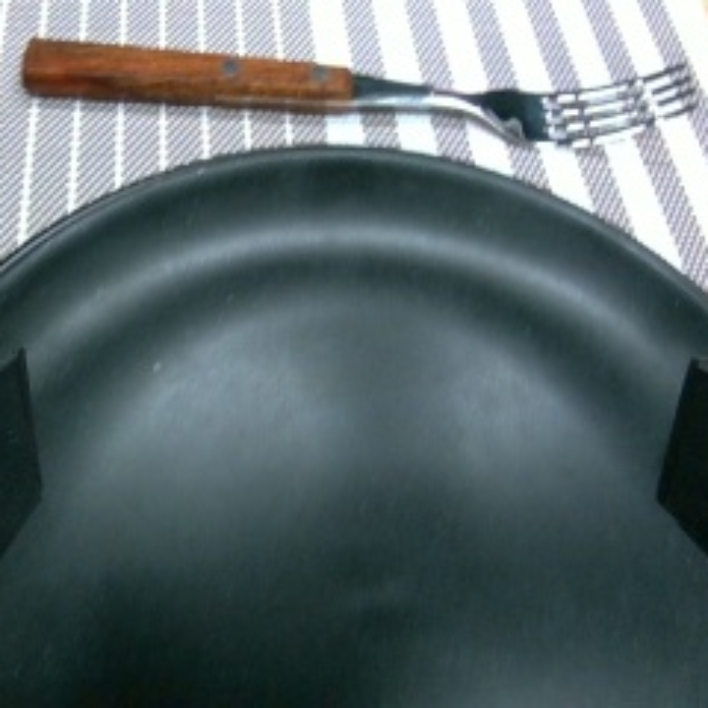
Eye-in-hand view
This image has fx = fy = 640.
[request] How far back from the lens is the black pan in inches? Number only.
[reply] 6.3
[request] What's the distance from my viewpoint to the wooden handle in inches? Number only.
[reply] 7.5
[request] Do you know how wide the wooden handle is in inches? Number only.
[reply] 0.6
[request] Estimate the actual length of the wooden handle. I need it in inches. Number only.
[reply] 3.9
